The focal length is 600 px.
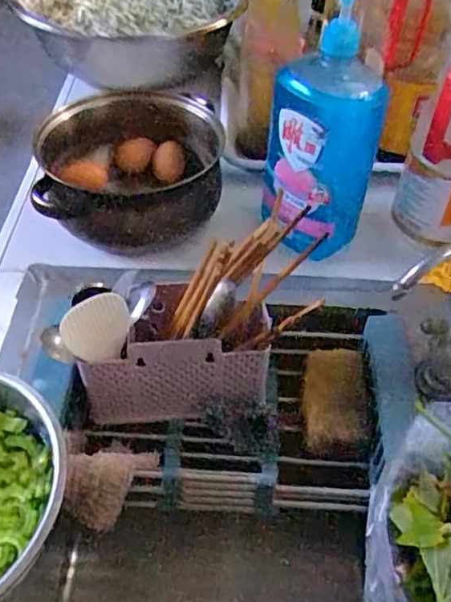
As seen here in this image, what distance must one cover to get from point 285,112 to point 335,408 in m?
0.305

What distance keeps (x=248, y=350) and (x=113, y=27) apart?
0.639m

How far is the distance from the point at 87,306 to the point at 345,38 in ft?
1.123

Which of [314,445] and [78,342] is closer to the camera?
[78,342]

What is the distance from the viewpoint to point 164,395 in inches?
23.79

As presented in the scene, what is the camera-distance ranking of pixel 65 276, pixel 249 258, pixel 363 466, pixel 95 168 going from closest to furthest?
pixel 249 258 < pixel 363 466 < pixel 65 276 < pixel 95 168

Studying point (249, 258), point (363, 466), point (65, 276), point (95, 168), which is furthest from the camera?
point (95, 168)

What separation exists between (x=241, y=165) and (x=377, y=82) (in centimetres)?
24.6

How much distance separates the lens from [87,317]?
0.542 meters

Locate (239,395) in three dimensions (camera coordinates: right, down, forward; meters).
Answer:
(0.014, 0.095, 0.607)

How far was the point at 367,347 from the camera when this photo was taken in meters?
0.643

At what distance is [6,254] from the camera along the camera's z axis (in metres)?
0.681

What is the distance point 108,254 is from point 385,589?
1.456 feet

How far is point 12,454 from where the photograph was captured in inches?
19.18

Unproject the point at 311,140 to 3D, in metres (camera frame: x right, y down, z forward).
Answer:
(0.085, -0.158, 0.589)

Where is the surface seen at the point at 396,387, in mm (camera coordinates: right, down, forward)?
(172, 86, 604)

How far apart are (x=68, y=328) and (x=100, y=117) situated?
13.20 inches

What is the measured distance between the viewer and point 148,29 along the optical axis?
3.159 feet

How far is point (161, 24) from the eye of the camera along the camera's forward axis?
3.107ft

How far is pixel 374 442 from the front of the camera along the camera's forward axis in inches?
23.60

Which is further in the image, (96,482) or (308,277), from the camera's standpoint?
(308,277)

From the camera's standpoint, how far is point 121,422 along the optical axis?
0.629 metres

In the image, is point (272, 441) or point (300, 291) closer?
point (272, 441)
